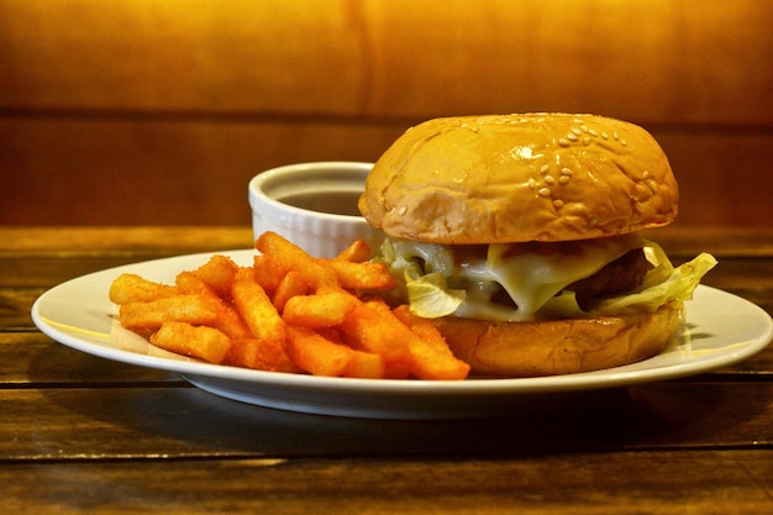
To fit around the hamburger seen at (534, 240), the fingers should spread 11.7cm.
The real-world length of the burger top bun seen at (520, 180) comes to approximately 10.4cm.
